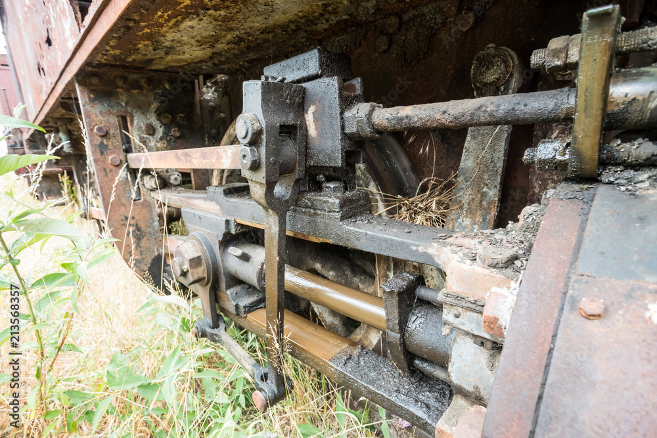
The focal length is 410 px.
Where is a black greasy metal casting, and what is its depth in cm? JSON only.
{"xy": [274, 196], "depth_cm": 106.5}
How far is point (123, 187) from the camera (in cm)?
188.3
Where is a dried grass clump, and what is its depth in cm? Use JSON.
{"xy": [426, 203], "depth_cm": 132.9}
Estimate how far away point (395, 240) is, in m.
0.93
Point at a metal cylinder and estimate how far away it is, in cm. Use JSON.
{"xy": [346, 301], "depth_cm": 113.9}
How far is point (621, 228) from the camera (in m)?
0.62
